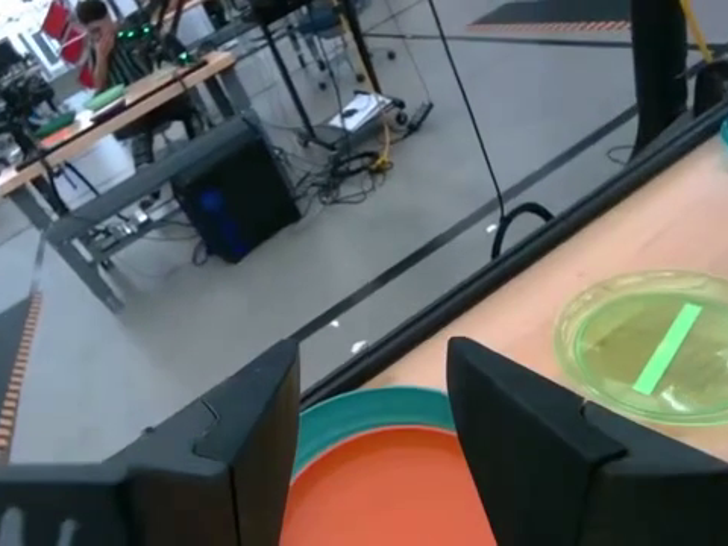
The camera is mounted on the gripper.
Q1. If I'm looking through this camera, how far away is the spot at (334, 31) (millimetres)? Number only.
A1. 3442

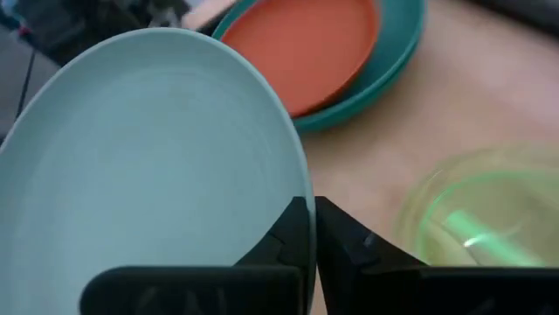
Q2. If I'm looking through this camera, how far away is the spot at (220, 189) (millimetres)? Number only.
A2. 135

